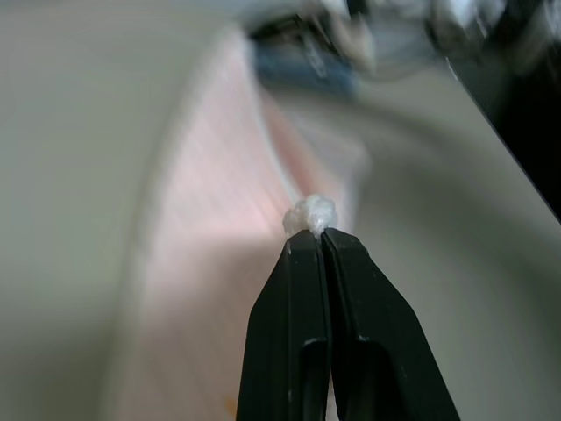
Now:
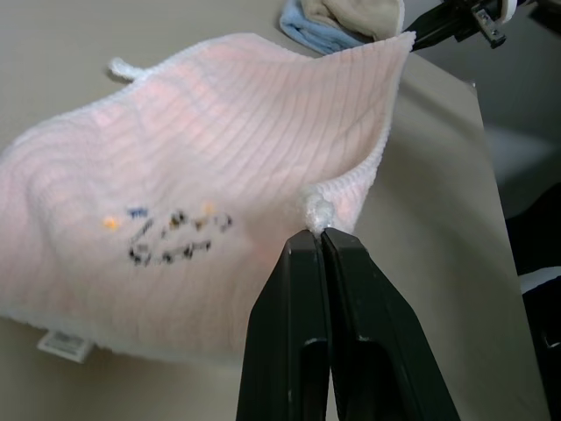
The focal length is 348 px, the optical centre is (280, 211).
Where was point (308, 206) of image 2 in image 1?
moved
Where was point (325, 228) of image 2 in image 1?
on the gripper
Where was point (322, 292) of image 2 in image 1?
on the gripper
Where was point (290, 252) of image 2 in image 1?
on the gripper
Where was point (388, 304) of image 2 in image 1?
on the gripper
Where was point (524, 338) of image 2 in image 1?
out of view
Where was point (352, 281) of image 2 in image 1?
on the gripper
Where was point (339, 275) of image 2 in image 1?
on the gripper
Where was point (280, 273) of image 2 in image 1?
on the gripper
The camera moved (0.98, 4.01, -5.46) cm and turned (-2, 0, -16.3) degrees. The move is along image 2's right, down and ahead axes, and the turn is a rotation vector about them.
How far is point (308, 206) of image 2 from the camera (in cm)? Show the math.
In image 1: it moved, so can't triangulate
Depth by eye ≈ 10.1 cm
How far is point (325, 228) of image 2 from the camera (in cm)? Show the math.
In image 1: it moves with the camera, so can't triangulate
Depth by eye ≈ 9.3 cm
